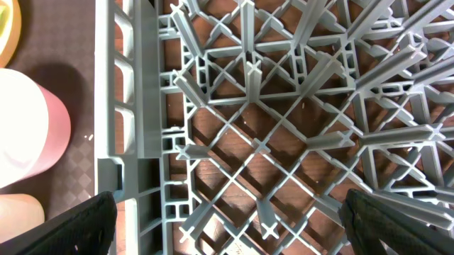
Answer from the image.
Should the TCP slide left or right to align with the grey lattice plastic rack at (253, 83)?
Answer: right
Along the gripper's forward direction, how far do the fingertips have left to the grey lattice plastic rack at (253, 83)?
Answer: approx. 4.2 in
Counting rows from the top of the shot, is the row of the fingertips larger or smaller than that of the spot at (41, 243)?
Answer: smaller
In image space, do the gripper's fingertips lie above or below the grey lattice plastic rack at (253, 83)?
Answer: below
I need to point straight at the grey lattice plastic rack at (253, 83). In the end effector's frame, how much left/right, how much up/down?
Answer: 0.9 in to the right; 1.0 in up
